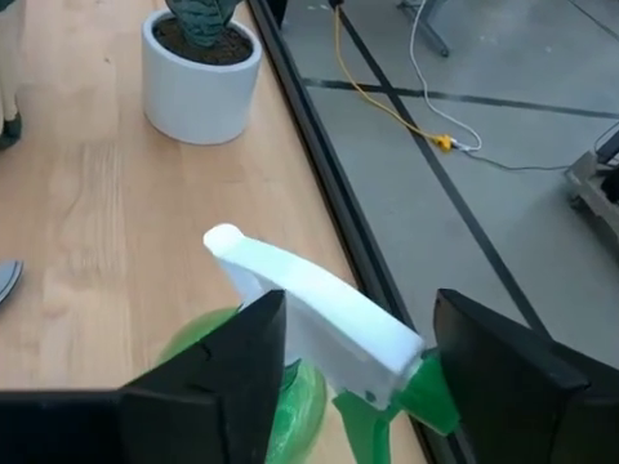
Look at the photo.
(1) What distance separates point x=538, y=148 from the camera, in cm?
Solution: The depth is 227 cm.
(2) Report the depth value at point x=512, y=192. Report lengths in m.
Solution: Close to 1.93 m.
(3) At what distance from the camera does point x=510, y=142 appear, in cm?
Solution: 223 cm, roughly.
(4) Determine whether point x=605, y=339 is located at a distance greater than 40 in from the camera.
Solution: yes
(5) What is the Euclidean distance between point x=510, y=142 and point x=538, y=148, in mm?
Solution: That's roughly 189 mm.
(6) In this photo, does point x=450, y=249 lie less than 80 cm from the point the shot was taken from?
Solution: no
